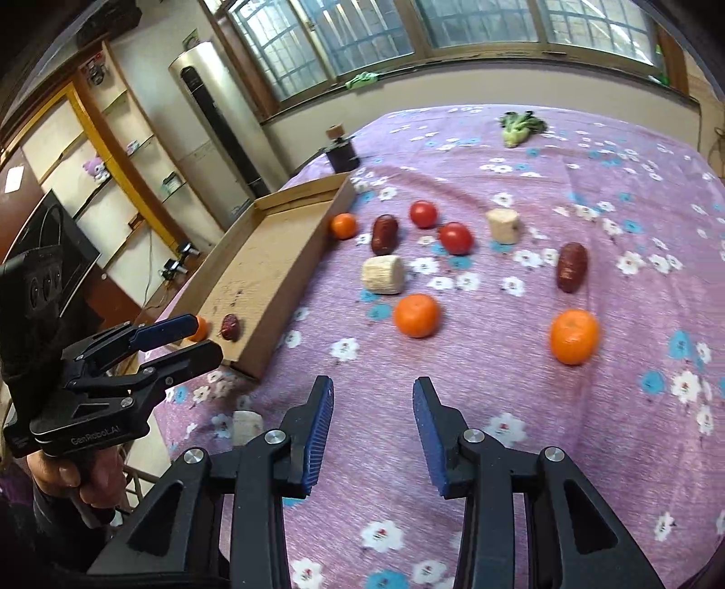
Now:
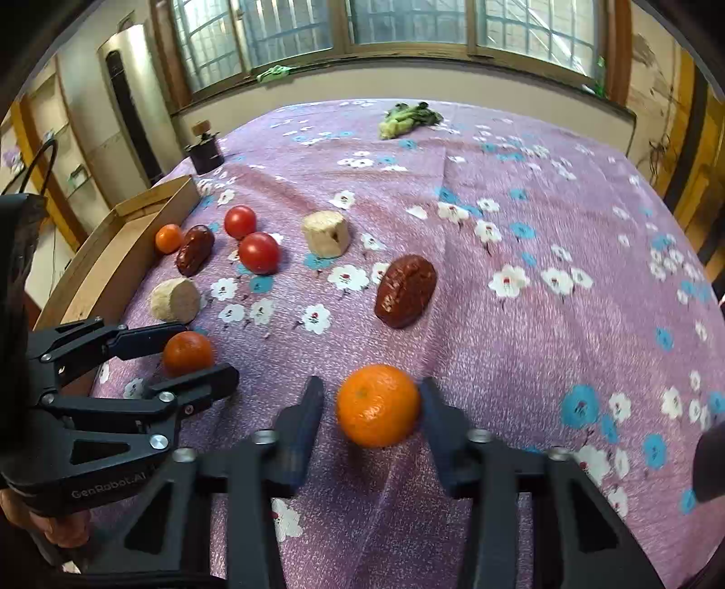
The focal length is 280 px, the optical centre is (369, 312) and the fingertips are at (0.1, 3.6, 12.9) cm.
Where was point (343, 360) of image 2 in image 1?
[540, 313]
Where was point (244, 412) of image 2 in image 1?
[471, 352]
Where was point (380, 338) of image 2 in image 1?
[560, 299]
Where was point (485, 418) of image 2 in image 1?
[627, 350]
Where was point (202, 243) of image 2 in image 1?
[394, 229]
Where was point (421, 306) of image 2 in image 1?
[582, 278]
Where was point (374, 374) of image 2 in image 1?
[575, 312]
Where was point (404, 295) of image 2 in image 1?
[575, 269]
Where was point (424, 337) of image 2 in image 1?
[586, 299]
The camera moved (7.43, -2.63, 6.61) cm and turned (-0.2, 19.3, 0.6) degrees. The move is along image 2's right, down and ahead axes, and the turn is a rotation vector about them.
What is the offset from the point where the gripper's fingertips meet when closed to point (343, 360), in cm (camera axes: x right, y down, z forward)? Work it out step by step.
Same point in image 1: (540, 313)
Lens distortion: too large to triangulate
Depth by eye: about 14.7 cm
Right of the camera = (x - centre x) * depth / focal length = (343 - 369) * 14.7 / 280 = -1.4 cm
Down from the camera = (y - centre y) * depth / focal length = (360 - 312) * 14.7 / 280 = 2.5 cm
Offset = (right, down, depth) - fingertips = (-1.4, 2.5, 14.7) - (0.1, 3.6, 12.9) = (-1.5, -1.1, 1.8) cm
Would closing now pinch that exact spot? no
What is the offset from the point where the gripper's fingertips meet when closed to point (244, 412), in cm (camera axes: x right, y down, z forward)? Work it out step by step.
Same point in image 1: (471, 352)
Lens distortion: too large to triangulate
Depth by eye: about 13.2 cm
Right of the camera: about -6.7 cm
Down from the camera: about 5.4 cm
Offset = (right, down, depth) - fingertips = (-6.7, 5.4, 13.2) - (0.1, 3.6, 12.9) = (-6.8, 1.8, 0.3) cm
Would closing now pinch that exact spot? no
